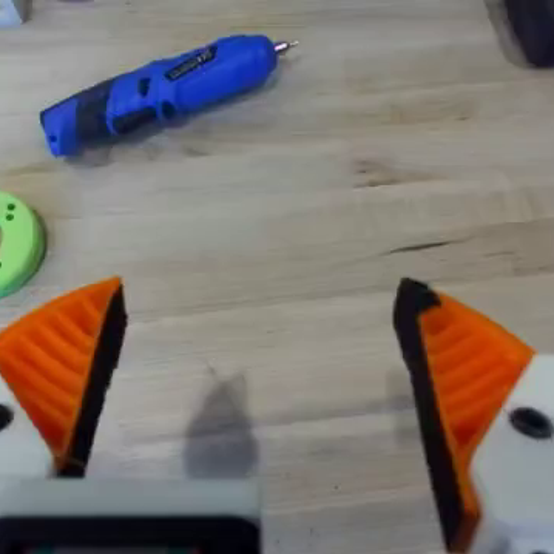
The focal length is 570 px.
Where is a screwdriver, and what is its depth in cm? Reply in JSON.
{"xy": [158, 94], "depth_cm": 45.3}
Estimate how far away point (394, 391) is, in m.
0.406
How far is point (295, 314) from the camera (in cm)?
42.6
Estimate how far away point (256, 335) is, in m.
0.420
